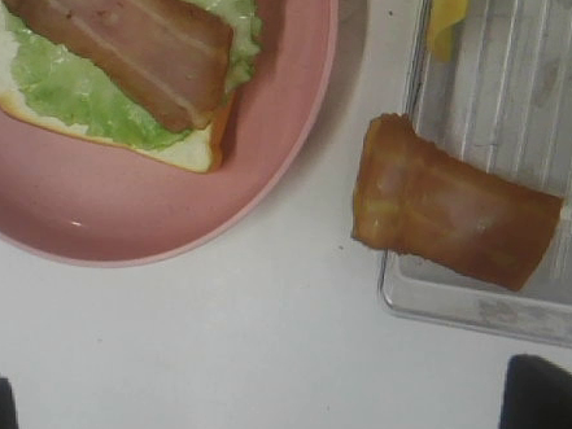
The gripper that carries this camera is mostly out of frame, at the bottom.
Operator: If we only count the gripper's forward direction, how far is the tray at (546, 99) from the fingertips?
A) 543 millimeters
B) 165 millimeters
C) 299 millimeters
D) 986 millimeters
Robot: B
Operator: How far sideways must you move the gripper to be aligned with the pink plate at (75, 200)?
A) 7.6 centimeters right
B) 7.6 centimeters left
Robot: B
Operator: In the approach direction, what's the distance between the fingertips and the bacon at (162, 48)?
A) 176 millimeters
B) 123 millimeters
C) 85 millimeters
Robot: A
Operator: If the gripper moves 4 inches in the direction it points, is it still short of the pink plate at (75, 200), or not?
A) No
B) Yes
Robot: B
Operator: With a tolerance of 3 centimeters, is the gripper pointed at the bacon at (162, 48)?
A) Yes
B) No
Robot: B
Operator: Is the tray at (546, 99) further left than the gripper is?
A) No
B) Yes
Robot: A
